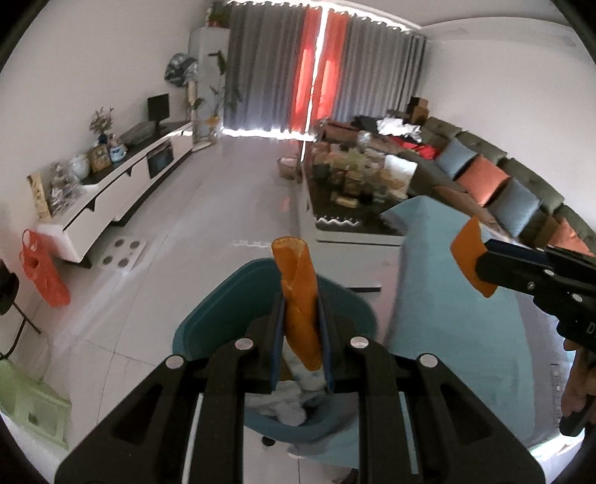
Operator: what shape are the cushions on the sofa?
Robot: roughly square
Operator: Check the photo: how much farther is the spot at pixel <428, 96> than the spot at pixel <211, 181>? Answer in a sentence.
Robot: Compared with the spot at pixel <211, 181>, the spot at pixel <428, 96> is farther from the lens by 0.77 m.
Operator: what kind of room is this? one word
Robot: lounge
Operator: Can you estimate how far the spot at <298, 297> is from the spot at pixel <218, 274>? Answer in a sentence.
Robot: The distance from the spot at pixel <218, 274> to the spot at <298, 297> is 1.17 m.
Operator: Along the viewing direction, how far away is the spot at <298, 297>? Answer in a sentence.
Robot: The z-distance from the camera to the spot at <298, 297> is 0.11 m.
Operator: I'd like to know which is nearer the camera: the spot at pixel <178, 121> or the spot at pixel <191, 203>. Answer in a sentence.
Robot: Between the spot at pixel <178, 121> and the spot at pixel <191, 203>, the one closer to the camera is the spot at pixel <191, 203>.
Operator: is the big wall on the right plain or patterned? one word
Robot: plain
